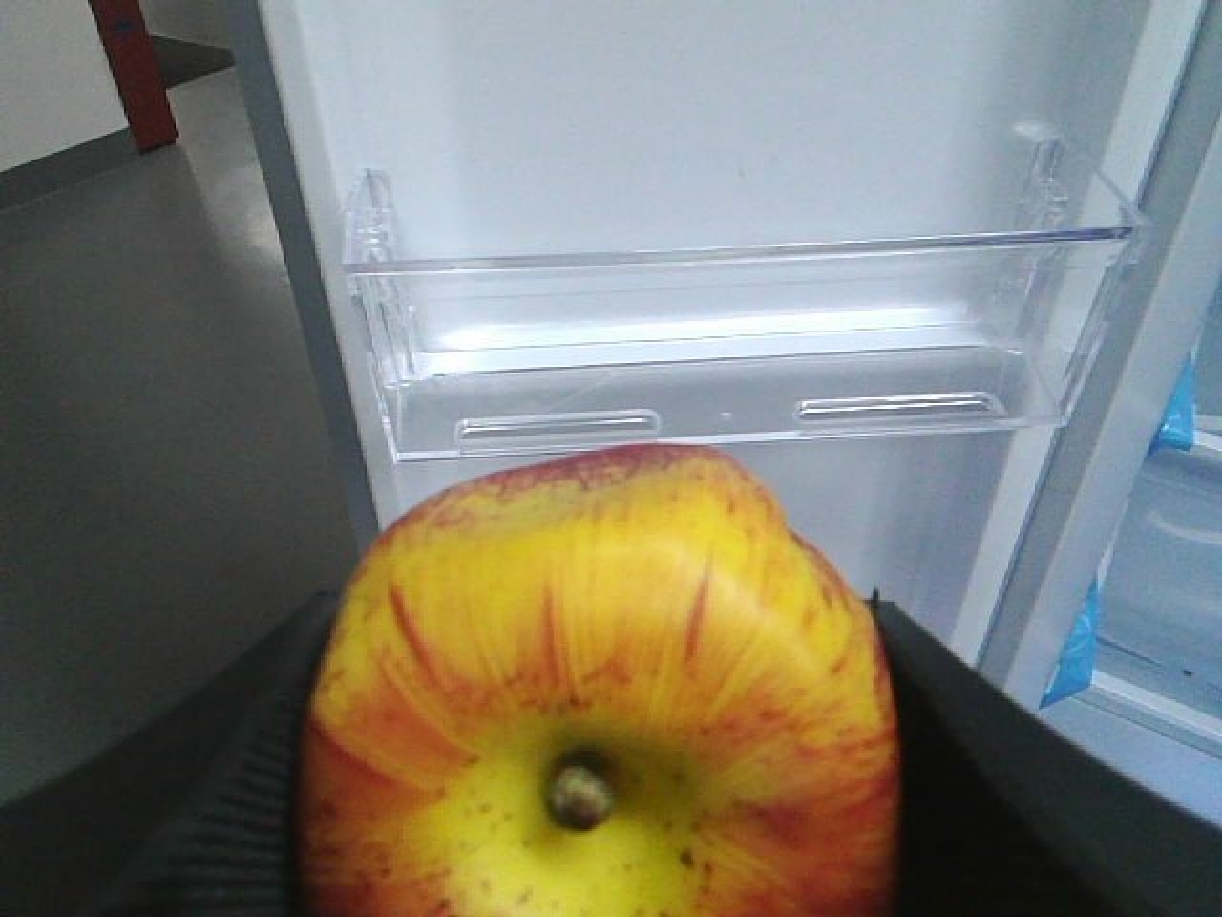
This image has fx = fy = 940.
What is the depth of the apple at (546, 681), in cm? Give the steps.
Real size ≈ 5.7 cm
Opposite edges: (317, 681), (888, 681)
Size in the image = 888 - 317 = 571 px
Distance from the camera = focal length * real size / size in the image = 940 * 5.7 / 571 = 9.4 cm
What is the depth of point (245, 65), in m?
0.35
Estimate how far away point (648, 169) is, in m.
0.40
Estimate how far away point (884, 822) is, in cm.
9.1
